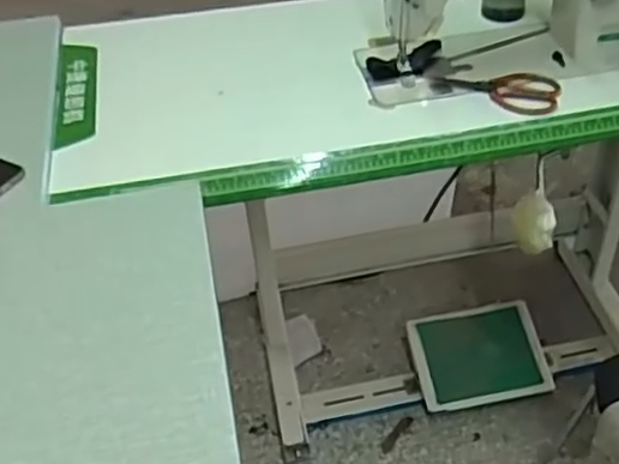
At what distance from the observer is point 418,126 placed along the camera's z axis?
111.9 centimetres

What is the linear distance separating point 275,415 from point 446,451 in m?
0.359

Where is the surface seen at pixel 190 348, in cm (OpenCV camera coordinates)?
(-12.3, 12.1, 82.2)

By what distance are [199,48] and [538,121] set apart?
0.580 meters

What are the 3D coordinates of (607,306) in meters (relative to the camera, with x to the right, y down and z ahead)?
(0.667, 0.166, 1.699)

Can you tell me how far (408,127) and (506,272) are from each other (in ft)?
2.648

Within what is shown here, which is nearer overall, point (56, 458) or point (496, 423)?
point (56, 458)

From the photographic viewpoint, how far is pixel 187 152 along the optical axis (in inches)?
44.59

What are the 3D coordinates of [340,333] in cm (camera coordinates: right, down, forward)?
(7.1, 23.5, 179.4)

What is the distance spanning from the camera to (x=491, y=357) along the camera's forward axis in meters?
1.633

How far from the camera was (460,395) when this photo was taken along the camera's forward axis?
5.240 ft

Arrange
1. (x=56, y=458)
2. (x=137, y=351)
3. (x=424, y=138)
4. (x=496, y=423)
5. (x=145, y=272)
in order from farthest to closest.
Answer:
(x=496, y=423) → (x=424, y=138) → (x=145, y=272) → (x=137, y=351) → (x=56, y=458)

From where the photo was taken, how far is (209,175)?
3.535 feet

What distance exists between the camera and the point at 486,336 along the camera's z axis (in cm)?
164.7

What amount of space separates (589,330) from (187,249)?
110.5cm

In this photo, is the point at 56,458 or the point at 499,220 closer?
the point at 56,458

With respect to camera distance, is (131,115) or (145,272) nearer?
(145,272)

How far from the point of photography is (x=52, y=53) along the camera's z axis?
1.305 meters

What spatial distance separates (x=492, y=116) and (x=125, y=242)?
537 millimetres

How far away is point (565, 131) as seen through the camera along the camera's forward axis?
1113 mm

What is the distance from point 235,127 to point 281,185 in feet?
0.477

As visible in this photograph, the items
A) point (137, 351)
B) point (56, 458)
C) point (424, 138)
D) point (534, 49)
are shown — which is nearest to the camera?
point (56, 458)

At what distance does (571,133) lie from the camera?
43.98 inches
